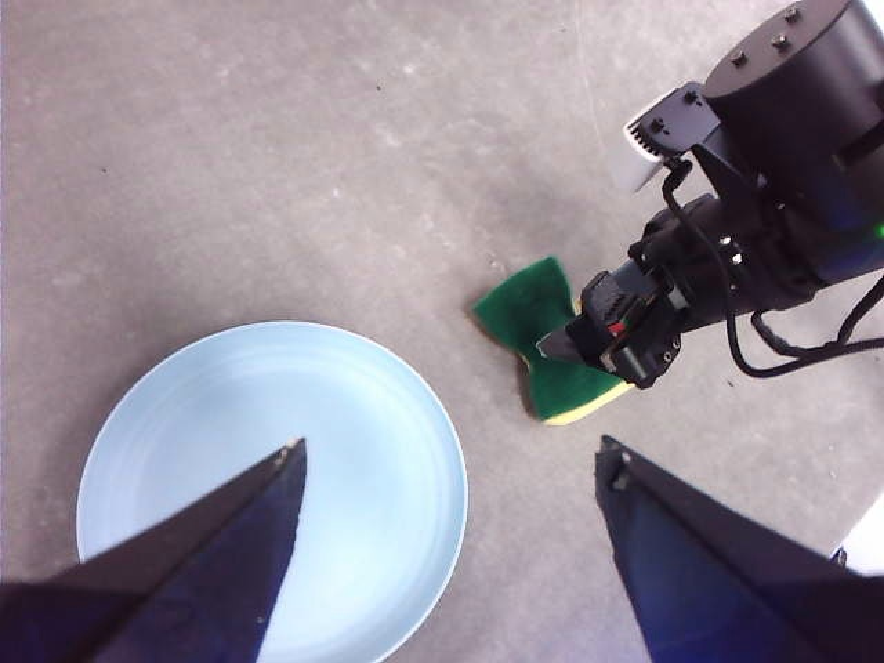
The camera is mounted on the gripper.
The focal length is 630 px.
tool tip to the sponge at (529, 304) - 319 mm
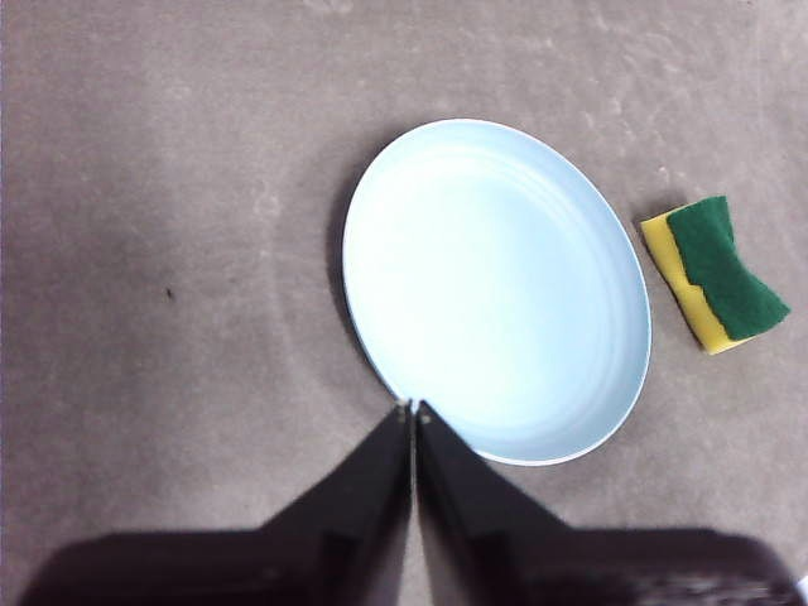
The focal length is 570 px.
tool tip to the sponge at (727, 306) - 344 mm
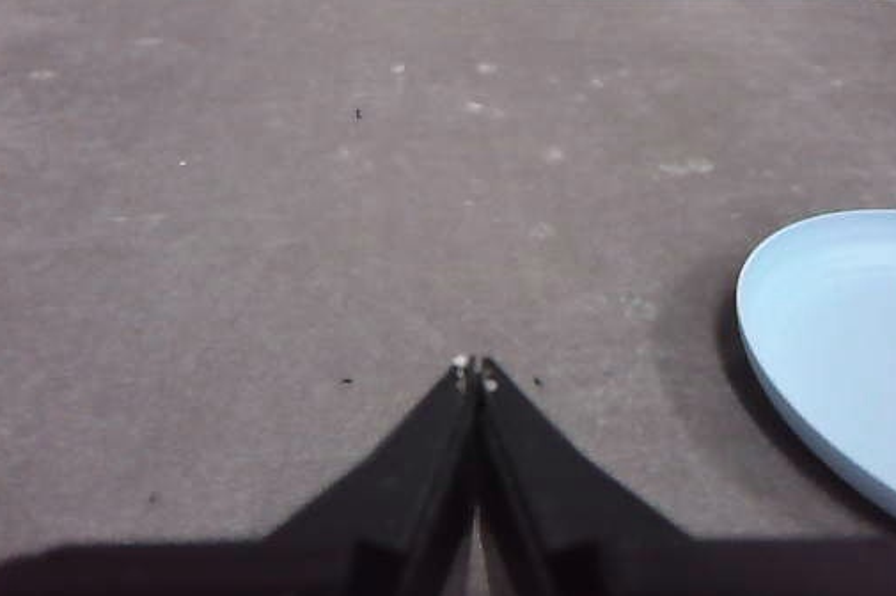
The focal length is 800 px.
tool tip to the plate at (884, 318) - 278 mm
